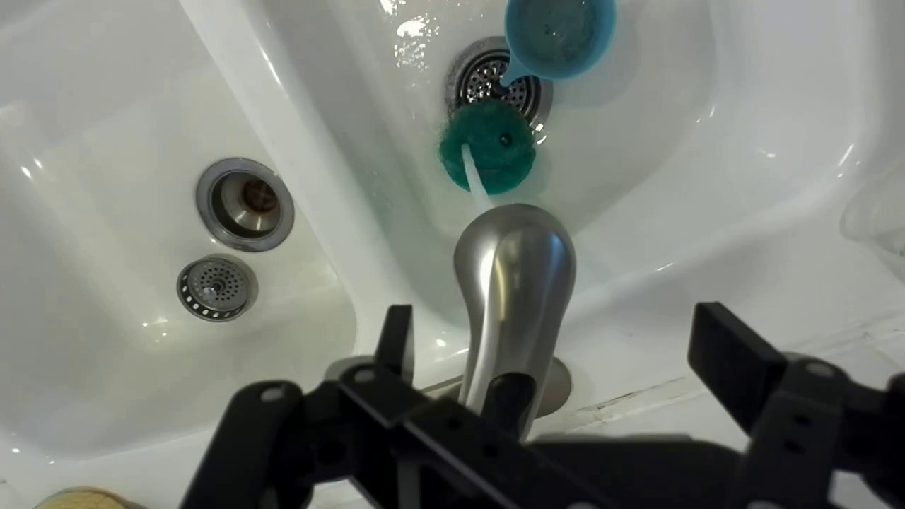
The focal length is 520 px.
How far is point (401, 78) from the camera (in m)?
0.54
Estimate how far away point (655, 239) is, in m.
0.44
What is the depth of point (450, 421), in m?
0.09
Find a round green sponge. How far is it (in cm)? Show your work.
Location: (488, 145)
Endpoints: (441, 135), (535, 156)
Apparent size = sqrt((535 - 441)^2 + (156 - 135)^2) = 96 px
Real size: about 10.1 cm
Depth = focal length * real size / apparent size = 520 * 10.1 / 96 = 54.7 cm
